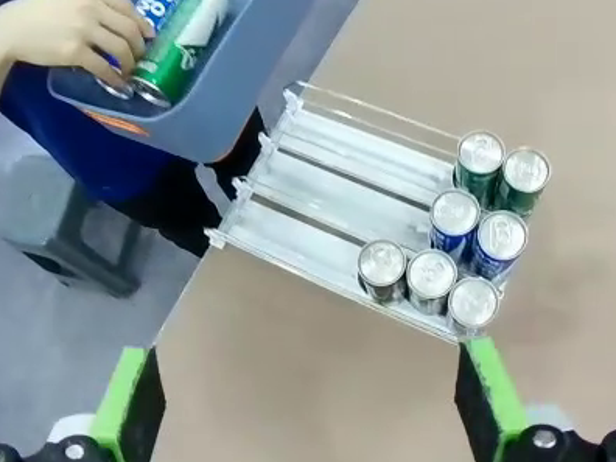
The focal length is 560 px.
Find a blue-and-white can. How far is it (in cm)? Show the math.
Position in the image: (455, 212)
Edges: (430, 214), (473, 231)
Size in pixels = sqrt((473 - 430)^2 + (231 - 214)^2) = 46 px
Physical size ≈ 4.9 cm
Distance from the camera = focal length * physical size / size in pixels = 560 * 4.9 / 46 = 59.7 cm
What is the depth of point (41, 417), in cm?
159.2
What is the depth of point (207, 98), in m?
0.483
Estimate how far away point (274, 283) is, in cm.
72.3
